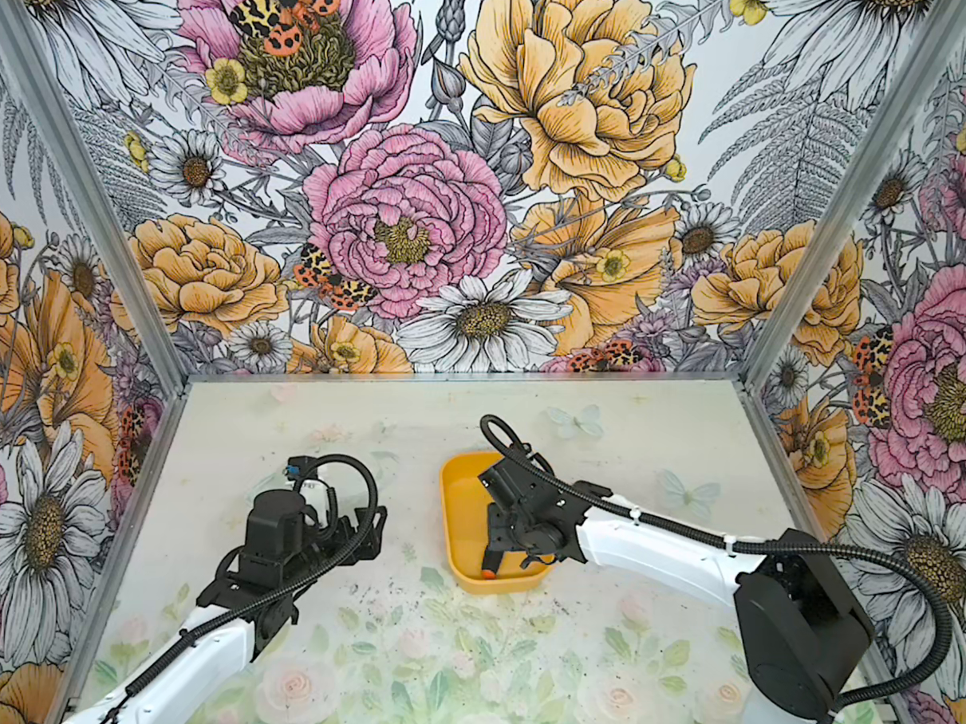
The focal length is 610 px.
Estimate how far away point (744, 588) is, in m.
0.479
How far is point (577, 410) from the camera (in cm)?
119.1
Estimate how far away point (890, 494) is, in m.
0.908
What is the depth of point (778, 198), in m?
0.989
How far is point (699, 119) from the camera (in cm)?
89.7
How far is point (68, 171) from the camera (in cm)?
90.4
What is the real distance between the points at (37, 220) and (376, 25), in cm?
54.6
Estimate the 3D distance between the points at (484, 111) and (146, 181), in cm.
54.0
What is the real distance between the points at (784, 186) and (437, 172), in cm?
55.8
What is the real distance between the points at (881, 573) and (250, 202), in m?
1.153
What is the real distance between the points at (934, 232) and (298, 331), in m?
1.022
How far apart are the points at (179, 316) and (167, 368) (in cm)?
12.1
